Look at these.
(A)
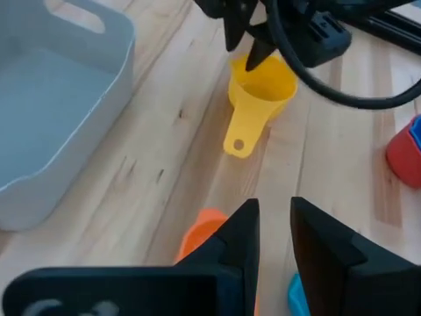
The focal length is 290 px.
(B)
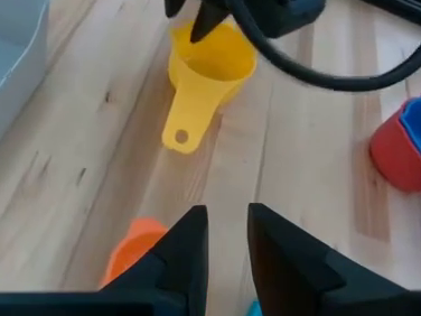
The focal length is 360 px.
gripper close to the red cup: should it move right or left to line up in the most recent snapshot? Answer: right
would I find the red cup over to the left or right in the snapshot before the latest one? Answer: right
